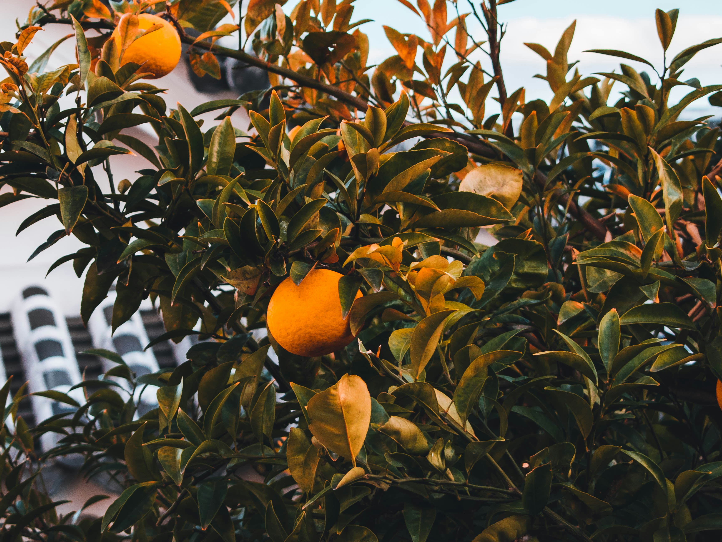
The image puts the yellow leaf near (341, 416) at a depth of 123 centimetres.
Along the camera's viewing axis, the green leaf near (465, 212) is 136 centimetres out.
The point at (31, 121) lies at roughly 144 centimetres from the camera.
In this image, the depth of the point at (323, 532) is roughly 133 centimetres.
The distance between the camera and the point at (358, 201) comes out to 137 centimetres.
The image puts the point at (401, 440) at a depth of 129 centimetres.
